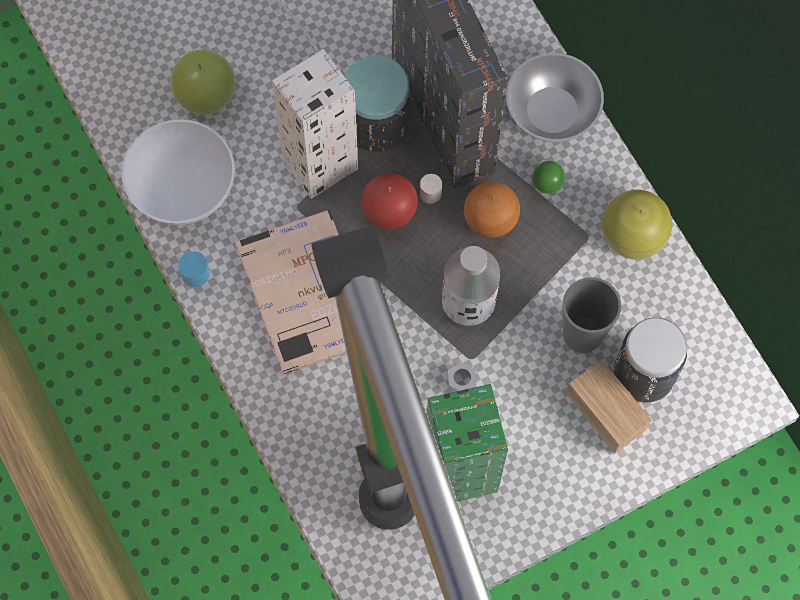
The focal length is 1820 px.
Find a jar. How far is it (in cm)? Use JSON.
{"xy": [380, 102], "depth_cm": 212.8}
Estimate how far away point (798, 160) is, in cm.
238.1
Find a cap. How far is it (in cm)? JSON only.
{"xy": [430, 188], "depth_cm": 217.1}
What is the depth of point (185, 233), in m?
2.18
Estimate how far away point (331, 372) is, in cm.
212.6
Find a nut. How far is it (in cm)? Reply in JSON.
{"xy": [458, 370], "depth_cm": 211.5}
